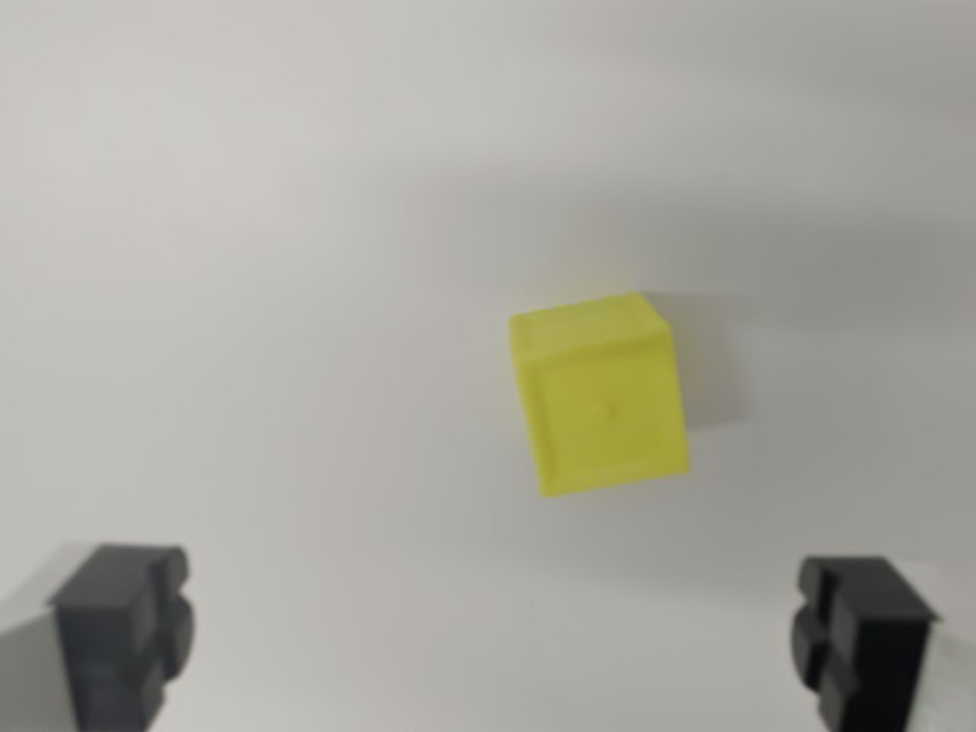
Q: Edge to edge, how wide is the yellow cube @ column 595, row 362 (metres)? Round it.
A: ~0.05 m
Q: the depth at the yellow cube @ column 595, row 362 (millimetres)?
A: ~264 mm
